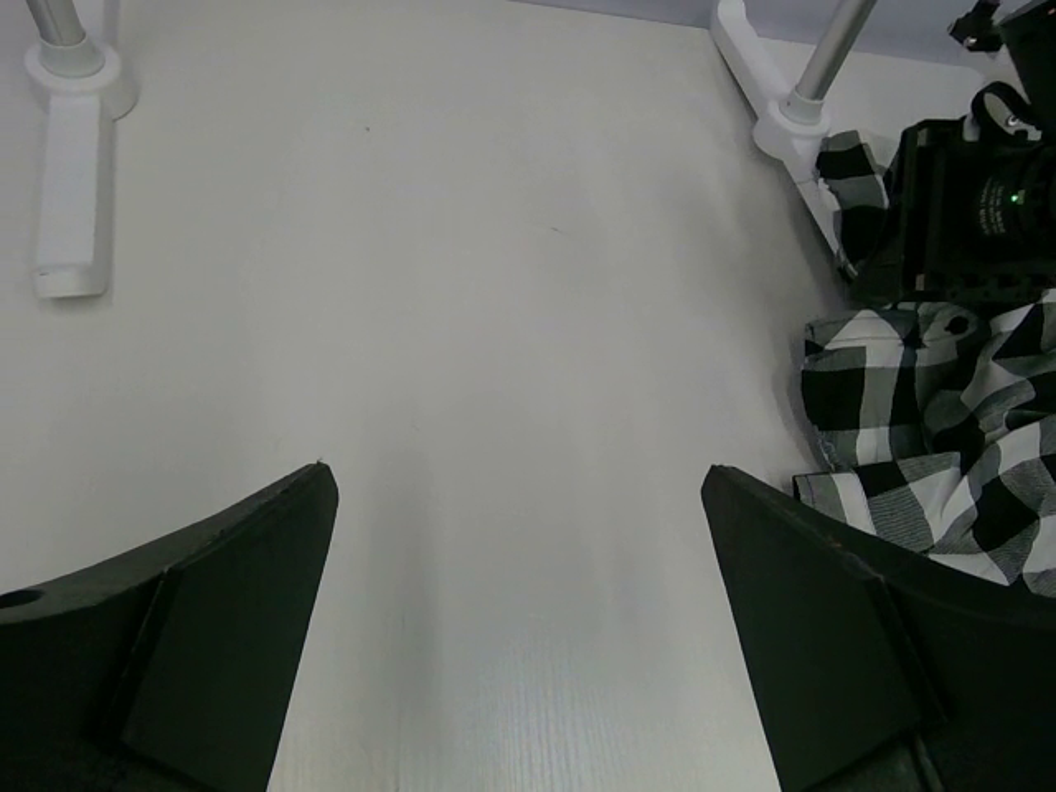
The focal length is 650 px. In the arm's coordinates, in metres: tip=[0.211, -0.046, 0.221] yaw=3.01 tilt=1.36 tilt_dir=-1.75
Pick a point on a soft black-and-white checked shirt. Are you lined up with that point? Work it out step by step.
Soft black-and-white checked shirt: at (929, 396)
Spot straight below the gripper: (443, 628)
Offset right in the image ≈ 0.325 m
Offset up in the image ≈ 0.162 m
Image right, in the arm's axes = (cos(yaw), sin(yaw)) = (cos(3.01), sin(3.01)) = (-0.991, 0.131)
Image up, in the arm's axes = (-sin(yaw), cos(yaw)) = (-0.131, -0.991)
Move = offset right × image right + offset up × image up = 0.325 × (-0.991, 0.131) + 0.162 × (-0.131, -0.991) = (-0.343, -0.118) m
Target = tip + move = (0.211, -0.046) + (-0.343, -0.118) = (-0.132, -0.164) m
Distance to move = √((-0.343)² + (-0.118)²) = 0.363 m
Lined up (within 0.02 m)? 0.363 ≥ 0.02, so no
